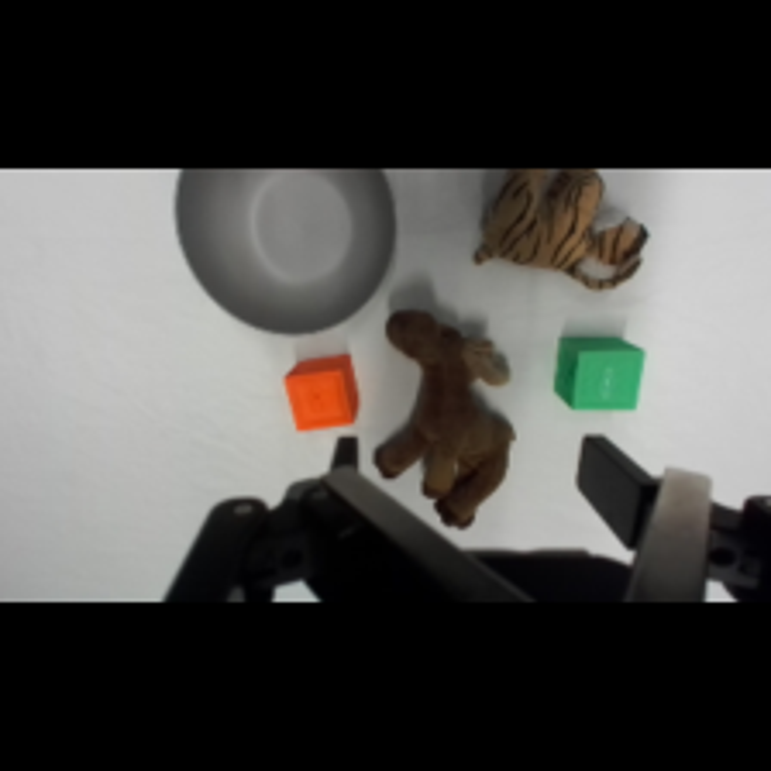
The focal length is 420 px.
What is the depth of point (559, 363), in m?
0.41
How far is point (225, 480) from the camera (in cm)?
47.6
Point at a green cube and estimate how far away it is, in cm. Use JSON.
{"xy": [593, 373], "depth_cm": 36.2}
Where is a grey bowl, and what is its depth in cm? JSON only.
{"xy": [280, 249], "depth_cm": 38.8}
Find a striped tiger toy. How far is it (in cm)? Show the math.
Location: (535, 222)
Edge pixels: (494, 207), (645, 240)
Span in the image = √((645 − 494)² + (240 − 207)²) = 155 px
Actual span ≈ 12.3 cm
Depth = focal length × actual span / span in the image = 420 × 12.3 / 155 = 33.3 cm
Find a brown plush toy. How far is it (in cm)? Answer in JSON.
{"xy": [462, 449], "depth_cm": 37.9}
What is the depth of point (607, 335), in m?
0.40
